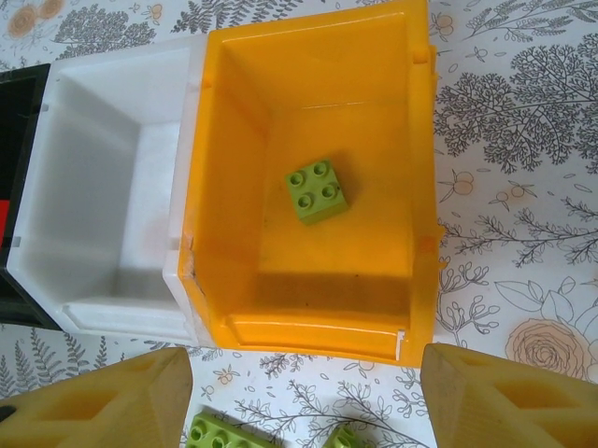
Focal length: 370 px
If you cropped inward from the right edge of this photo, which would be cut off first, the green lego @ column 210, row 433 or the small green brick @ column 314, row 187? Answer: The small green brick
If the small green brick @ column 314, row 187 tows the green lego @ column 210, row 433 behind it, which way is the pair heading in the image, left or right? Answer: Right
